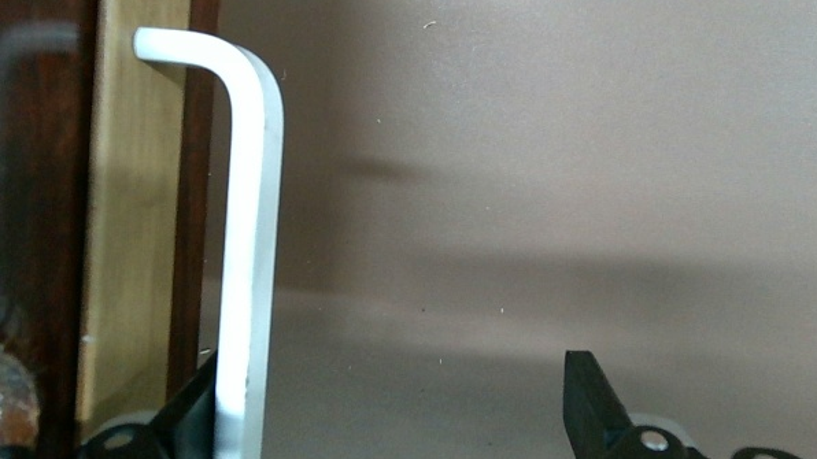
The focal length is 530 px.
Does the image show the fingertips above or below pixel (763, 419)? above
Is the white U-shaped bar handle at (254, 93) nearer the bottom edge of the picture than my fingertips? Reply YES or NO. NO
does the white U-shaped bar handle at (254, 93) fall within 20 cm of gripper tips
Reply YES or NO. YES
